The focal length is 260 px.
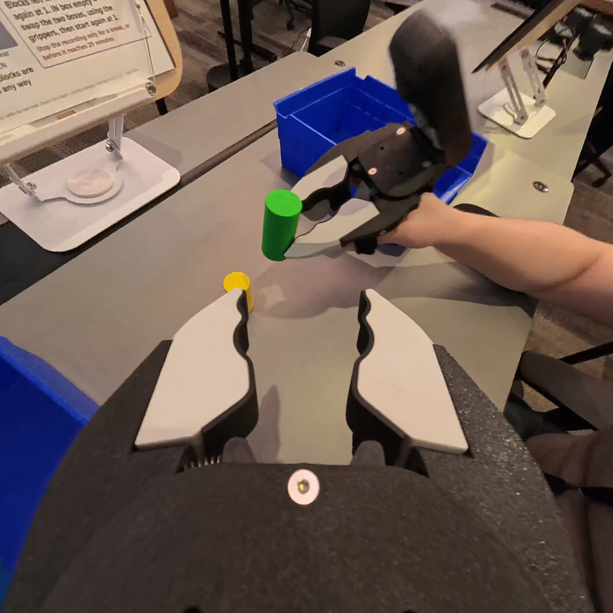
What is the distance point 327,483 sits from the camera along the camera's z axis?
5.0 cm

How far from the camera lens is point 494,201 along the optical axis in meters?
0.51

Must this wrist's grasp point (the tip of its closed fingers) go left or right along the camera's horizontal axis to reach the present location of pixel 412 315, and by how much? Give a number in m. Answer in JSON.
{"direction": "right", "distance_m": 0.156}

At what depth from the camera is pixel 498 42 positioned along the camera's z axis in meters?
0.96

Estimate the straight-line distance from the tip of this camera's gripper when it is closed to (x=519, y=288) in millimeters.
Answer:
372

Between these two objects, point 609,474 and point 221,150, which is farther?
point 221,150

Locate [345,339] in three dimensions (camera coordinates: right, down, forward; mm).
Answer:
(53, 45, 348)

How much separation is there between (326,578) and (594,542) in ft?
1.42

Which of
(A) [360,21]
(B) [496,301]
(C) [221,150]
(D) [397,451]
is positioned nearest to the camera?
(D) [397,451]

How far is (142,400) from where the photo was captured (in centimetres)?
6.9

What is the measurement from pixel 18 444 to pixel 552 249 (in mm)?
625

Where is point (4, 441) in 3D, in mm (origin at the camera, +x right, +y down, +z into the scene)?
(-300, 134, 256)

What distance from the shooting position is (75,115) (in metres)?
0.27

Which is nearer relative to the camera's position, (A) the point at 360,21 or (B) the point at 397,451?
(B) the point at 397,451

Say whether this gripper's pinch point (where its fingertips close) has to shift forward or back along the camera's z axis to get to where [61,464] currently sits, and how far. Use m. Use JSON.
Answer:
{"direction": "back", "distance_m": 0.089}

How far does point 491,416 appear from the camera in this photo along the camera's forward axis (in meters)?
0.07

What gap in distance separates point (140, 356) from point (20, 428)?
0.401ft

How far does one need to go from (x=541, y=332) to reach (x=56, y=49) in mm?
1737

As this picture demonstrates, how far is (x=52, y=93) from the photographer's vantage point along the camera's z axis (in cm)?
25.8

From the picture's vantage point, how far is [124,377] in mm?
295

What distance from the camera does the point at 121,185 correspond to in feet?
1.34

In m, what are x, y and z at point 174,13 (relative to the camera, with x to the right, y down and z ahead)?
(-1.126, -2.498, 2.193)

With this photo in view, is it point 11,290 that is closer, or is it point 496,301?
point 11,290

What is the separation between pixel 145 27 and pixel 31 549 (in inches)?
18.21

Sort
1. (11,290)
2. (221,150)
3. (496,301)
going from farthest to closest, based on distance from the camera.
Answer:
(221,150) → (496,301) → (11,290)

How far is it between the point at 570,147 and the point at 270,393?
100.0 centimetres

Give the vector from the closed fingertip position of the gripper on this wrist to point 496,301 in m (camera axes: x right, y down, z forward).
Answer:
(0.301, 0.000, 0.262)
